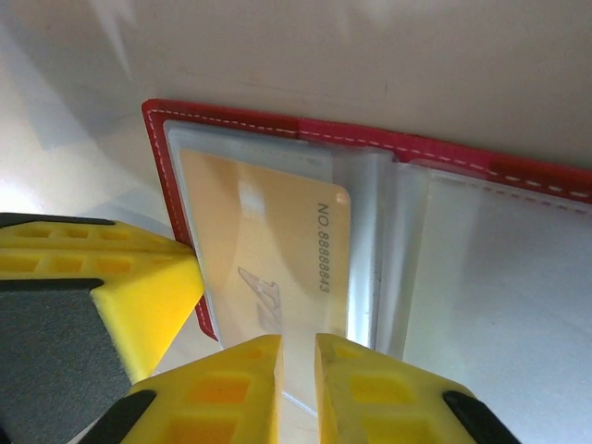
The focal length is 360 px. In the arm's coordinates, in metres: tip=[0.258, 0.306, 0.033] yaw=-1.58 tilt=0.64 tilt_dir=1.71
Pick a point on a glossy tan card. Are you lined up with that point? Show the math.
Glossy tan card: at (268, 240)
Where the gripper would land if it went straight down: (318, 330)
Error right in the image ≈ -0.016 m
Error up in the image ≈ 0.024 m
Image right, in the arm's axes = (cos(yaw), sin(yaw)) = (cos(-1.58), sin(-1.58)) = (-0.009, -1.000)
Image up, in the arm's axes = (-sin(yaw), cos(yaw)) = (1.000, -0.009)
Move = error right × image right + error up × image up = -0.016 × (-0.009, -1.000) + 0.024 × (1.000, -0.009) = (0.024, 0.016) m
New position = tip + move = (0.258, 0.306) + (0.024, 0.016) = (0.282, 0.322) m
Length of the move = √(0.024² + 0.016²) = 0.029 m
Lined up (within 0.02 m)? 0.029 ≥ 0.02, so no
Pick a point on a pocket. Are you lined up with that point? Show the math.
Pocket: at (371, 240)
Where the gripper would land if it went straight down: (318, 330)
Error right in the image ≈ 0.010 m
Error up in the image ≈ 0.033 m
Image right, in the arm's axes = (cos(yaw), sin(yaw)) = (cos(-1.58), sin(-1.58)) = (-0.009, -1.000)
Image up, in the arm's axes = (-sin(yaw), cos(yaw)) = (1.000, -0.009)
Move = error right × image right + error up × image up = 0.010 × (-0.009, -1.000) + 0.033 × (1.000, -0.009) = (0.033, -0.010) m
New position = tip + move = (0.258, 0.306) + (0.033, -0.010) = (0.291, 0.296) m
Length of the move = √(0.033² + (-0.010)²) = 0.034 m
Lined up (within 0.02 m)? 0.034 ≥ 0.02, so no
